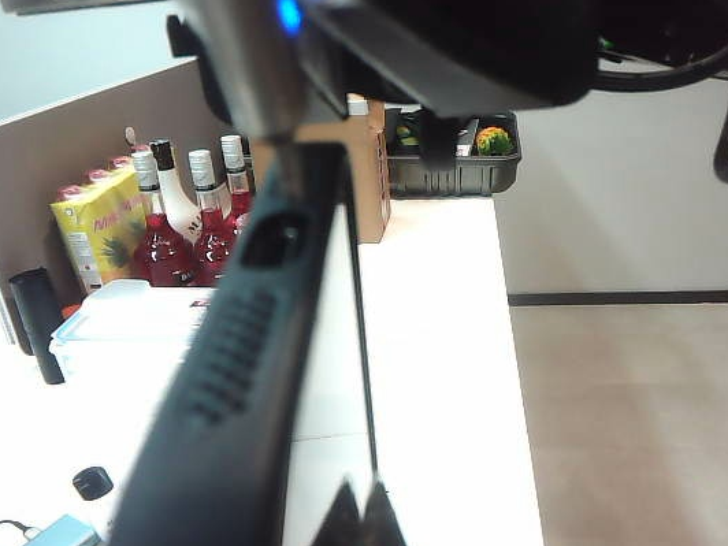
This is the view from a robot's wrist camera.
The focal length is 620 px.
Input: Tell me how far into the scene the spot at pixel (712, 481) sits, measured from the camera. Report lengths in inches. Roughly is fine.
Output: about 65 in
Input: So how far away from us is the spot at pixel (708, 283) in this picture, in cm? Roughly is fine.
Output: about 248 cm
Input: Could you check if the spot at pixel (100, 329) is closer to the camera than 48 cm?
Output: no
